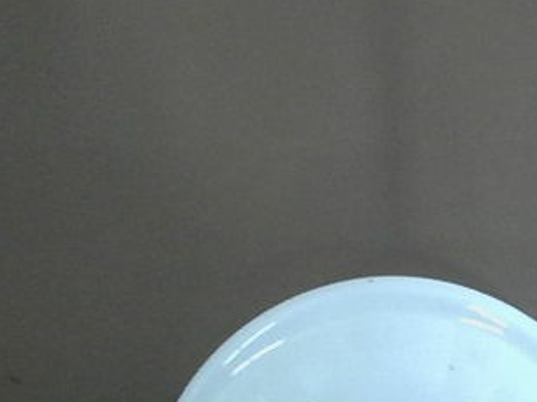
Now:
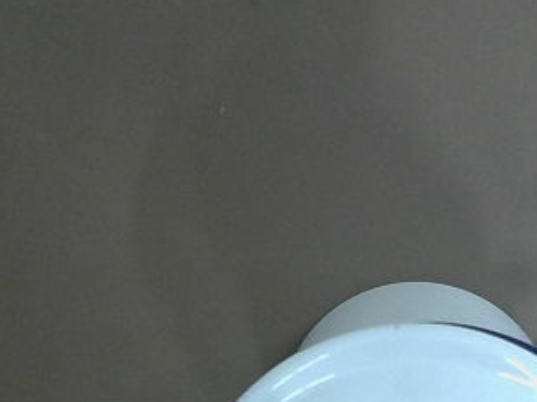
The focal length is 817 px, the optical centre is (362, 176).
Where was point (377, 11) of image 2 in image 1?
out of view
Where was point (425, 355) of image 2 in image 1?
moved
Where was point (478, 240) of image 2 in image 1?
out of view
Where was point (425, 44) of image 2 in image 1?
out of view
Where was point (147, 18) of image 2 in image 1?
out of view
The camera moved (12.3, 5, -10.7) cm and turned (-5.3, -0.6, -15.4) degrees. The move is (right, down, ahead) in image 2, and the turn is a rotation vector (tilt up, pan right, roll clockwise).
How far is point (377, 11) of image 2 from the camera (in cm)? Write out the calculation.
In image 1: out of view, so can't triangulate
Estimated depth: about 29.2 cm
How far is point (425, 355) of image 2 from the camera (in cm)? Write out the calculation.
In image 1: it moved, so can't triangulate
Estimated depth: about 18.0 cm
